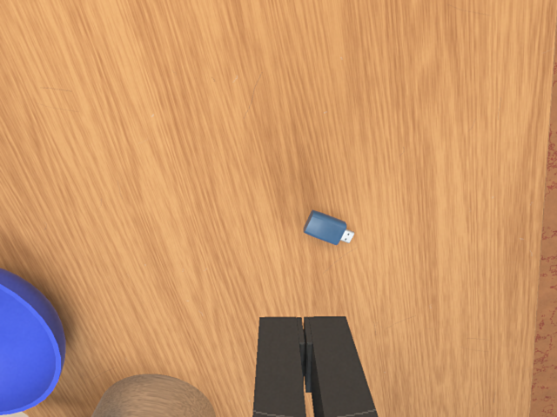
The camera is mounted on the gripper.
the plug at (327, 228) depth from viewpoint:
20.1 centimetres
camera-nearest of point (305, 20) and point (412, 191):
point (305, 20)
point (272, 208) range from camera:
20.5 centimetres
distance camera to point (314, 158):
19.4 centimetres
